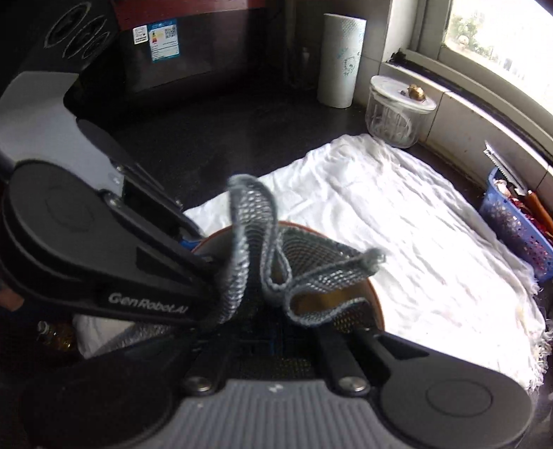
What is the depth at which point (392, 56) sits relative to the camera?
1.258 ft

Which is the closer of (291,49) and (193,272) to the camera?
(193,272)

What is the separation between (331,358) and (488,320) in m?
0.223

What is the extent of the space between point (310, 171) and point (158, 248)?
241 mm

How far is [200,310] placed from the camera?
9.0 centimetres

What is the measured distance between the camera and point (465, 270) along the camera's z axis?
21.4 centimetres

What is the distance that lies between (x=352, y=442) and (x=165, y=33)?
0.453 m

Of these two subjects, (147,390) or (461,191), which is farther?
(461,191)

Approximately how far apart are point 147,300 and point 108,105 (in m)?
0.429

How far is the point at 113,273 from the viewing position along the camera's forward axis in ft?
0.181

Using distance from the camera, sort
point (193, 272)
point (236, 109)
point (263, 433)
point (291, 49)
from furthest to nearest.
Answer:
point (291, 49), point (236, 109), point (193, 272), point (263, 433)

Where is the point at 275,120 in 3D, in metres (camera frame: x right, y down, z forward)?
(-0.002, -0.164, 0.391)

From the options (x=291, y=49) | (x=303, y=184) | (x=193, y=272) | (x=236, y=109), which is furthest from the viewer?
(x=291, y=49)

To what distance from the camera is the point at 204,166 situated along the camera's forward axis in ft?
0.996

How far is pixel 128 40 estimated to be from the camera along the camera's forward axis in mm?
265

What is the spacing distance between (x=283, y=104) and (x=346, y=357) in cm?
44.9

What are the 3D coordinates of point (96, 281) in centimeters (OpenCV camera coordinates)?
(-4.4, 1.3, 5.2)

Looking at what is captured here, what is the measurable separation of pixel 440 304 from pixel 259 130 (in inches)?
12.47

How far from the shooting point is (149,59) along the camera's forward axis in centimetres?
30.7

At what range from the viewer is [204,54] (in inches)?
14.16

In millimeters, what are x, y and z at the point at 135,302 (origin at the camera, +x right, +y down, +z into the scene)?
(-41, 22, 66)

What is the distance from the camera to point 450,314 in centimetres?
18.4

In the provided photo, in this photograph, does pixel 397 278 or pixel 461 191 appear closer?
pixel 397 278
